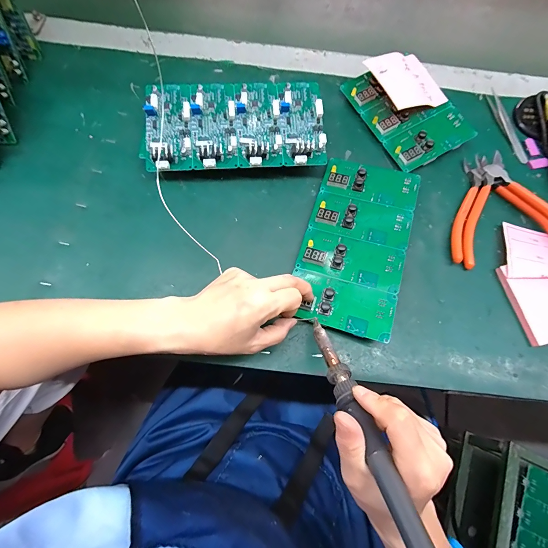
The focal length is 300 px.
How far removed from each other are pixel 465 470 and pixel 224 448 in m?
0.57

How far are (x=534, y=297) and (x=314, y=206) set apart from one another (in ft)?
0.82

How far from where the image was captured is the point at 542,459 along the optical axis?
53.2 centimetres

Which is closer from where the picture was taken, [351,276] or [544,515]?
[351,276]

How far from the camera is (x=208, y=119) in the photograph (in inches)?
13.29

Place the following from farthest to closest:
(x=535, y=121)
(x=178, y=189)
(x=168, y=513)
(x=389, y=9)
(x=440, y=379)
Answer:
1. (x=389, y=9)
2. (x=535, y=121)
3. (x=178, y=189)
4. (x=440, y=379)
5. (x=168, y=513)

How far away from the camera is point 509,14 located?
47.9cm

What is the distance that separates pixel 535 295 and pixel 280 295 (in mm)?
277

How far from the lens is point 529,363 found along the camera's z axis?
29.4 cm

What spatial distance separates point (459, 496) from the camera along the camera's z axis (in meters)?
0.61

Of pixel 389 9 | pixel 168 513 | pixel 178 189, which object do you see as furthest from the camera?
pixel 389 9

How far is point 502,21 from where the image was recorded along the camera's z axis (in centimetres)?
47.5

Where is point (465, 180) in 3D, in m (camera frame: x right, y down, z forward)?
(0.234, -0.114, 0.362)

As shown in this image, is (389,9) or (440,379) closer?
(440,379)

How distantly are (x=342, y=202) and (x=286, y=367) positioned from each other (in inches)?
7.52

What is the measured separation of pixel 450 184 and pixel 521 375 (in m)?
0.22

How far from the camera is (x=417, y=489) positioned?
0.17 metres

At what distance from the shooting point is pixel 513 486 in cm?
51.8

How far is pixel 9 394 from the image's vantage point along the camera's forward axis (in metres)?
0.46

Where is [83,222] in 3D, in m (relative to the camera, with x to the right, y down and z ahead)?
(-0.208, -0.057, 0.325)

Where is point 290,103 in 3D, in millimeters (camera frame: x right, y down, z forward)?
(19, -197, 342)

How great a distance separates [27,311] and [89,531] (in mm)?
166
